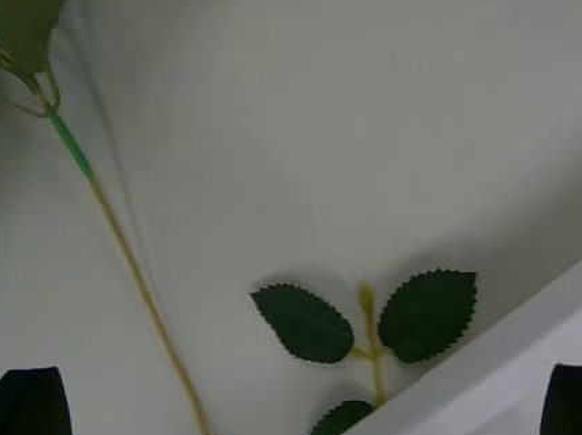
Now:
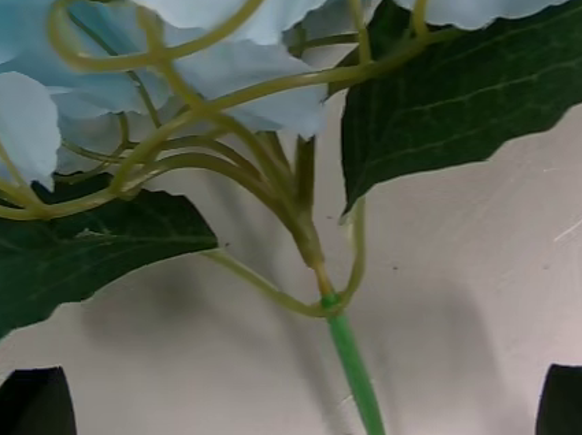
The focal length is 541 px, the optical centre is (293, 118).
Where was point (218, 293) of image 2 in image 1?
[36, 125]
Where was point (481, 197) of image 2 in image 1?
[143, 58]
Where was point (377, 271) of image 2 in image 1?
[102, 103]
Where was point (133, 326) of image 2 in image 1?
[3, 147]
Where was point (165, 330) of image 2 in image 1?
[16, 147]
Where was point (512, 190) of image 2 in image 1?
[157, 52]
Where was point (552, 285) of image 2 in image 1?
[181, 96]
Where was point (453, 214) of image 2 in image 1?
[132, 68]
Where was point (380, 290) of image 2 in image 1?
[104, 112]
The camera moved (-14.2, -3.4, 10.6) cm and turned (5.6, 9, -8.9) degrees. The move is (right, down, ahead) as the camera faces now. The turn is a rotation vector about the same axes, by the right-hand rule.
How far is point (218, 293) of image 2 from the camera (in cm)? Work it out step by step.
Match in image 1: (36, 125)
Lens distortion: small
With the camera's turn undone = (36, 125) rotated by (-5.6, -9, 8.9) degrees = (-80, 130)
Shift in x = -80 − 218 = -298 px
Pixels from centre = -80 − 293 = -373 px
Depth = (focal length × move right − pixels from centre × move ahead) ÷ shift = (541 × (-14.2) − (-373) × 10.6) ÷ (-298) = (-7682.2 − (-3953.8)) ÷ (-298) = -3728.4 ÷ (-298) = 12.5 cm
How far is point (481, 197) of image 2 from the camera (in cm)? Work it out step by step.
Match in image 1: (143, 58)
Lens distortion: small
With the camera's turn undone = (143, 58) rotated by (-5.6, -9, 8.9) degrees = (56, 79)
Shift in x = 56 − 481 = -425 px
Pixels from centre = 56 − 293 = -237 px
Depth = (focal length × move right − pixels from centre × move ahead) ÷ shift = (541 × (-14.2) − (-237) × 10.6) ÷ (-425) = (-7682.2 − (-2512.2)) ÷ (-425) = -5170 ÷ (-425) = 12.2 cm
